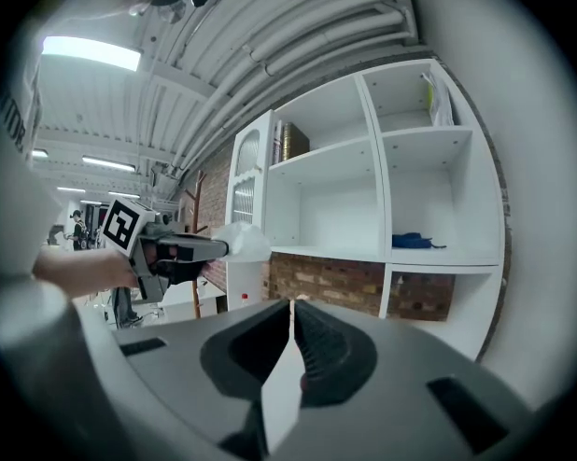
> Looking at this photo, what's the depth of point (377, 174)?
The camera is separated from point (377, 174) by 30.1 cm.
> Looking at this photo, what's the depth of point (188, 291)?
The camera is separated from point (188, 291) by 117.4 cm.
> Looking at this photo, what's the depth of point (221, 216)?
The camera is separated from point (221, 216) by 141.6 cm.
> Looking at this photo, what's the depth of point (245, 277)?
The camera is separated from point (245, 277) by 77.6 cm.
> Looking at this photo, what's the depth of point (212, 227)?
The camera is separated from point (212, 227) by 155.1 cm.
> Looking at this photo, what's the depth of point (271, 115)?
The camera is separated from point (271, 115) by 54.7 cm.
